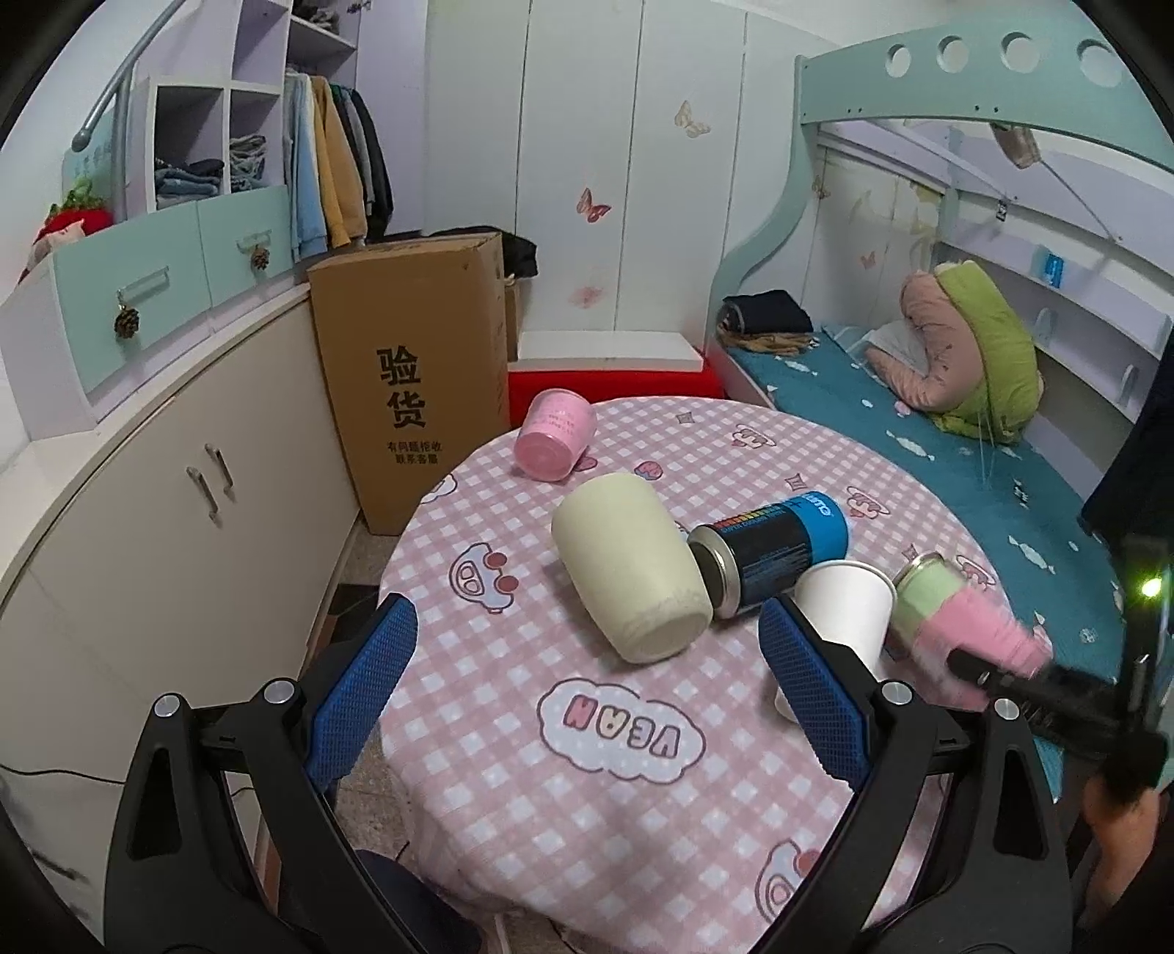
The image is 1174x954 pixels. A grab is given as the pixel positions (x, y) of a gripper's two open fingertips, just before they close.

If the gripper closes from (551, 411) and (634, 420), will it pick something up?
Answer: No

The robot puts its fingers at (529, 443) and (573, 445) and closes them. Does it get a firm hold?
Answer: No

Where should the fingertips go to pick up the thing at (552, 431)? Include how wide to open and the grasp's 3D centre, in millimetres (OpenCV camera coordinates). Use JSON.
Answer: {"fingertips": [[516, 429], [598, 443]], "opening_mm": 78, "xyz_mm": [-28, -33, 407]}

